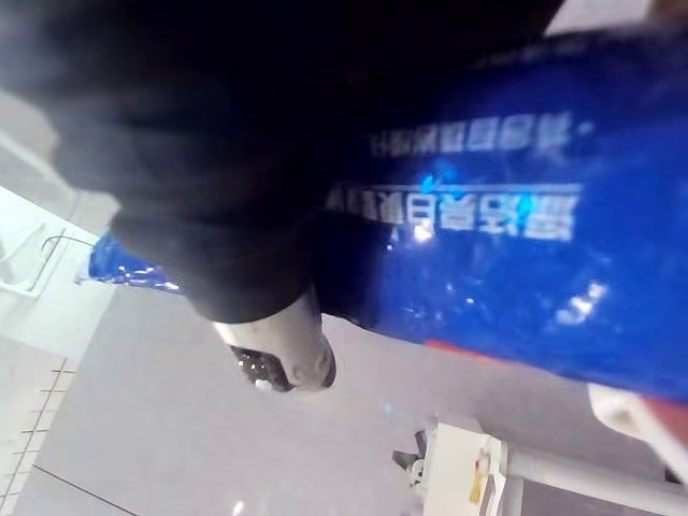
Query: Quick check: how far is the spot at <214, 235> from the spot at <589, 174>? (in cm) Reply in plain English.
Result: The 3D distance between the spot at <214, 235> and the spot at <589, 174> comes to 7.3 cm.
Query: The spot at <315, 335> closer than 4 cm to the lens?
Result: No.
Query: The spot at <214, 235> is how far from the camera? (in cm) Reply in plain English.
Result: The spot at <214, 235> appears at a camera distance of 6.8 cm.
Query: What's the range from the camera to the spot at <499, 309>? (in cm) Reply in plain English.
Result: The spot at <499, 309> sits 6.8 cm from the camera.
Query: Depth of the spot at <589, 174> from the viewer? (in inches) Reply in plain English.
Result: The range from the camera to the spot at <589, 174> is 2.3 in.
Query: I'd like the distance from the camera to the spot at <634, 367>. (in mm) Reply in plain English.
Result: The spot at <634, 367> appears at a camera distance of 56 mm.
